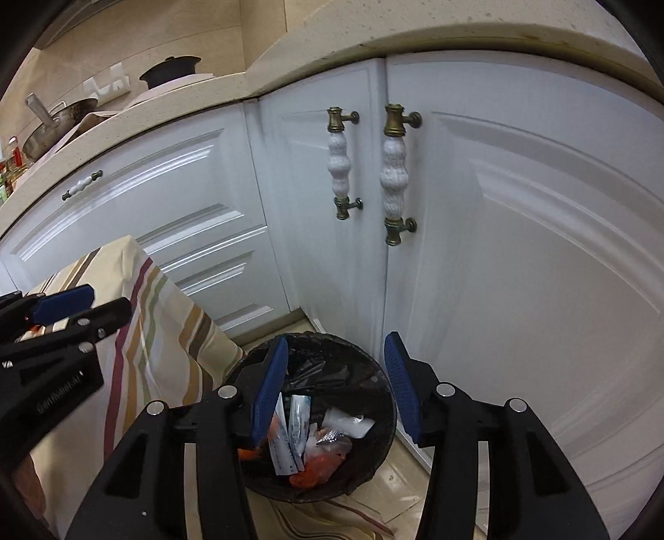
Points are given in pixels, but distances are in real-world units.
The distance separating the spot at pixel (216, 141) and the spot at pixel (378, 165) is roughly 16.0 inches.
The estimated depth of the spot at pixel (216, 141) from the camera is 17.1 inches.
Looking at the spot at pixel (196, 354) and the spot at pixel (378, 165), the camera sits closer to the spot at pixel (378, 165).
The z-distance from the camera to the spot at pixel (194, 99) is 13.6 inches.
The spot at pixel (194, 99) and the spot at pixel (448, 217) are 19.5 inches apart.
